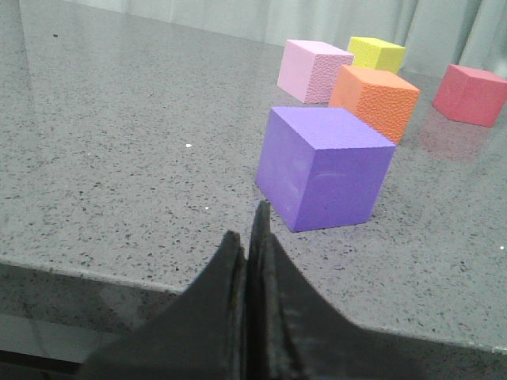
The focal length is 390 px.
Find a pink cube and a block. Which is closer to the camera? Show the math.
Pink cube: pixel (470, 96), depth ≈ 50.0 cm
Block: pixel (325, 162), depth ≈ 22.2 cm
Compare the depths: 22.2 < 50.0
Closer: block
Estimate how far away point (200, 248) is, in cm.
21.4
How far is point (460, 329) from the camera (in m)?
0.197
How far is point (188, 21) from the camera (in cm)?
74.7
